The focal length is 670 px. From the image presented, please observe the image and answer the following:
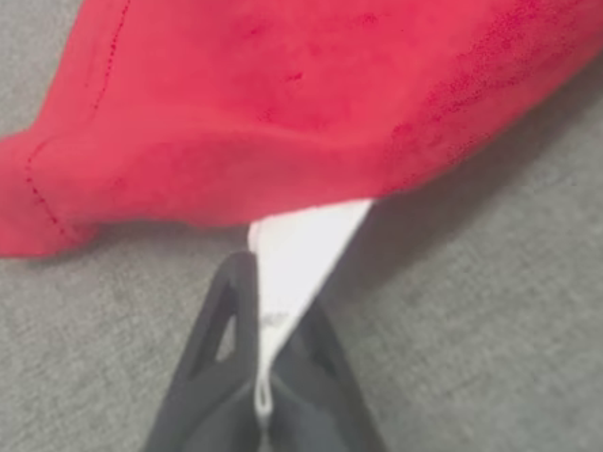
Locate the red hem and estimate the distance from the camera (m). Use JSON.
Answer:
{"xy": [219, 49], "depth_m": 0.130}

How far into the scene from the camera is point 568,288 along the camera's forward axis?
0.099m

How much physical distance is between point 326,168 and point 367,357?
0.030 meters

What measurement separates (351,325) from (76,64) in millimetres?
95

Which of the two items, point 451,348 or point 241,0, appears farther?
point 241,0

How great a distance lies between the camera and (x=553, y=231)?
0.340 ft

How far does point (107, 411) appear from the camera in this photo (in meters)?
0.113

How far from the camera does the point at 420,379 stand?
0.100m

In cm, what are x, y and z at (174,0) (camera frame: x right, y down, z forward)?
(-2.8, -4.9, 14.5)

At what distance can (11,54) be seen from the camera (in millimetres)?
175

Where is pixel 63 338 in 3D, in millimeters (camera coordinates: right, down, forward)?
(-44, 21, 123)

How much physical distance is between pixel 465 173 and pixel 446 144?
1.2 cm

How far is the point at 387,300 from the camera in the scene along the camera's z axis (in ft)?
0.350

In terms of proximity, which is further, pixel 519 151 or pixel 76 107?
pixel 76 107

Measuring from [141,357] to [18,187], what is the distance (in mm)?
40

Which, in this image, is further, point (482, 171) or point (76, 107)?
point (76, 107)

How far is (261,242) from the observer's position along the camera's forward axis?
104mm

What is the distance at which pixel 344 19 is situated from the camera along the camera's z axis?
0.122 m
